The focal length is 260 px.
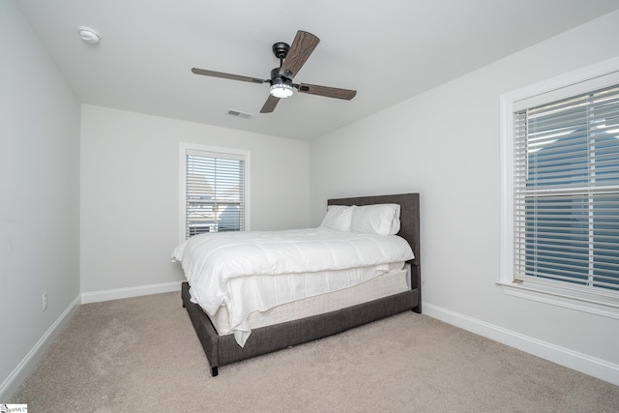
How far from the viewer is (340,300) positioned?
2367 mm

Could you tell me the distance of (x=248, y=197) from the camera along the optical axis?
4461 mm

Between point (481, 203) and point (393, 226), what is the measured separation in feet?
2.92

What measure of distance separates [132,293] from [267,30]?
3609 mm

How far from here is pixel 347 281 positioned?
7.83ft

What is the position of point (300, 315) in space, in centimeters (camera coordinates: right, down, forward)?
(-8, 90, 216)

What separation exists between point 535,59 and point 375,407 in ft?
9.32

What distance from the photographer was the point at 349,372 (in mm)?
1821

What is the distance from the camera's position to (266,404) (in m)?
1.53

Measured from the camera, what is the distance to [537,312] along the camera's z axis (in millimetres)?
2086

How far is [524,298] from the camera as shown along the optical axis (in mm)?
2160

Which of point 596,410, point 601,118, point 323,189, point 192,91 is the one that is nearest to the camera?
point 596,410

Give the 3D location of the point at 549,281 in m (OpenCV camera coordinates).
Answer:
(1.90, 0.60, 2.07)

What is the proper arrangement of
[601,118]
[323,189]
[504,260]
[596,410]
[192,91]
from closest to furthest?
[596,410] < [601,118] < [504,260] < [192,91] < [323,189]

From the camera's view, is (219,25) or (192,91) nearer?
(219,25)

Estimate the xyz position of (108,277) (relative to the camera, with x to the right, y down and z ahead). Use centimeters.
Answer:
(-264, 93, 343)

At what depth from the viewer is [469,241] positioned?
8.38 ft

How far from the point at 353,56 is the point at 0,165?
8.48 ft

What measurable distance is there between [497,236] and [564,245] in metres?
0.43

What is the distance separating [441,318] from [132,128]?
14.8 feet

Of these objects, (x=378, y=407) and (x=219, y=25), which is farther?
(x=219, y=25)

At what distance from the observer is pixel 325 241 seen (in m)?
2.54

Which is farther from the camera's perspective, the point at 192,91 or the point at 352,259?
the point at 192,91
